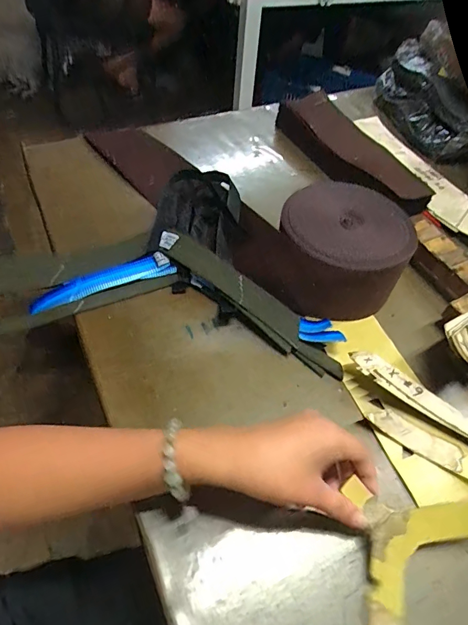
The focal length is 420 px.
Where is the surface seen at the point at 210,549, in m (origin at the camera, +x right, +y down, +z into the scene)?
(-0.018, 0.182, 0.322)

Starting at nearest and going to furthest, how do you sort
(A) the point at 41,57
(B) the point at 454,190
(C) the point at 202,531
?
(C) the point at 202,531, (B) the point at 454,190, (A) the point at 41,57

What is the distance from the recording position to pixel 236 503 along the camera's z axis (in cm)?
34.2

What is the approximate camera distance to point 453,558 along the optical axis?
32.7 centimetres

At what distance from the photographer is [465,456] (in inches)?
14.58

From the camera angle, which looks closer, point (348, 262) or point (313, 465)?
point (313, 465)

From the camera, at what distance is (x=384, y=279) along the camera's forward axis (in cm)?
44.0

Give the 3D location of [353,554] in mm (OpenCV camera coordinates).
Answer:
(93, 188, 326)

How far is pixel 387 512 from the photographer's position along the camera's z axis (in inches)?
12.74

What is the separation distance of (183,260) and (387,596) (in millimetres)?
363

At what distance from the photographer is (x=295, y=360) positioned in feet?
1.413

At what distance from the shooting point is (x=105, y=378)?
394mm

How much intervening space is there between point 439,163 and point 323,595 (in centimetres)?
62.1

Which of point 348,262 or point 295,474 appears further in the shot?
point 348,262

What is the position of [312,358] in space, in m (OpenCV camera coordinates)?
(0.081, 0.048, 0.429)

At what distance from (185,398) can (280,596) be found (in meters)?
0.176

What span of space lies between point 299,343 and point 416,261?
0.598 ft

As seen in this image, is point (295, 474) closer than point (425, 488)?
Yes

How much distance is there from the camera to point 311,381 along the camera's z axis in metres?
0.420

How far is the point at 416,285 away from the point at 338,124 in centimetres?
31.8

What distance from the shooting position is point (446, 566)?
1.062 feet

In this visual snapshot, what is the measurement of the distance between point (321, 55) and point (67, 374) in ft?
7.993

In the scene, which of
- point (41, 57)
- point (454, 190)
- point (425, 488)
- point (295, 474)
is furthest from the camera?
point (41, 57)
